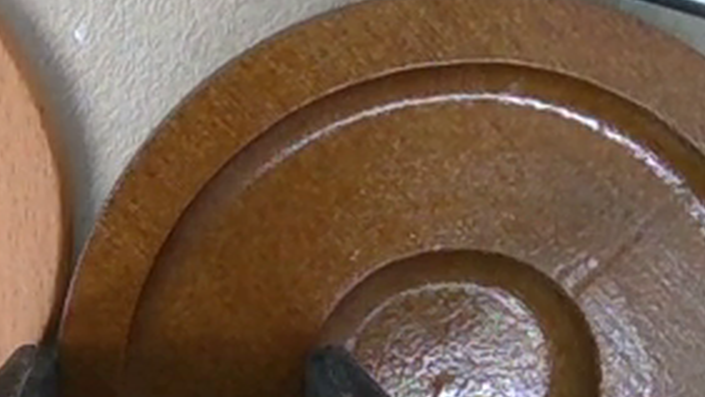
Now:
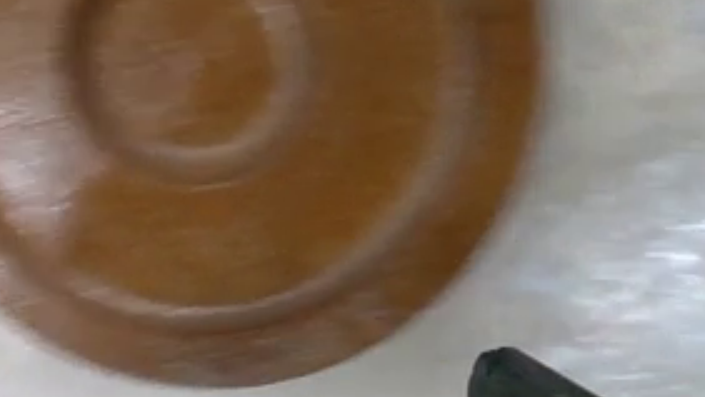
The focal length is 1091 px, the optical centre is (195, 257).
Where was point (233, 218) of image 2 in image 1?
out of view
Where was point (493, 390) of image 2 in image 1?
on the gripper
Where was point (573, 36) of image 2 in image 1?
out of view
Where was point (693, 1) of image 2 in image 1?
out of view
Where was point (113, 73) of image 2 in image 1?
out of view
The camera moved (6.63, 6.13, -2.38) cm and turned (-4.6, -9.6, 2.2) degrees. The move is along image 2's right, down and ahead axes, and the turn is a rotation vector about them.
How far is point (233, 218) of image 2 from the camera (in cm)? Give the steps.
Match in image 1: out of view, so can't triangulate
Depth ≈ 18.1 cm
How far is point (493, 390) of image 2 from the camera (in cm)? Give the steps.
Match in image 1: it moves with the camera, so can't triangulate
Depth ≈ 14.0 cm
